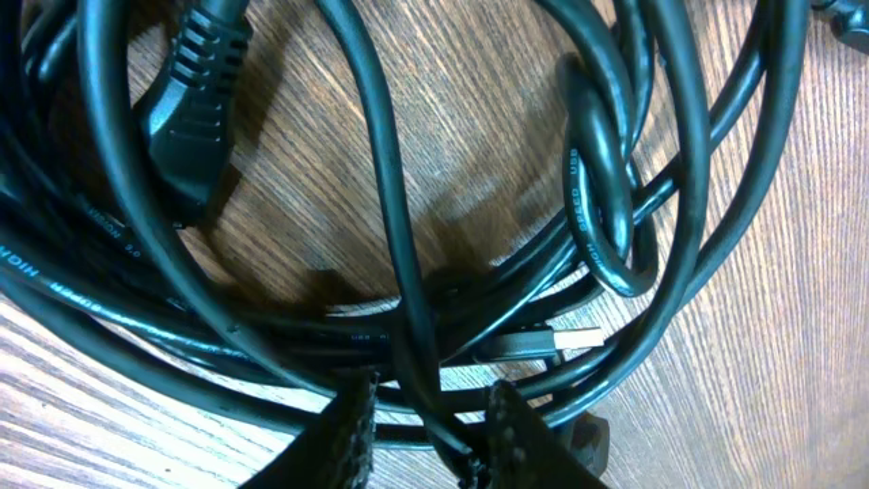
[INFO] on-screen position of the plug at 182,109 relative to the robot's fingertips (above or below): Above.
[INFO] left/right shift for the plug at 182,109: Left by 0.04 m.
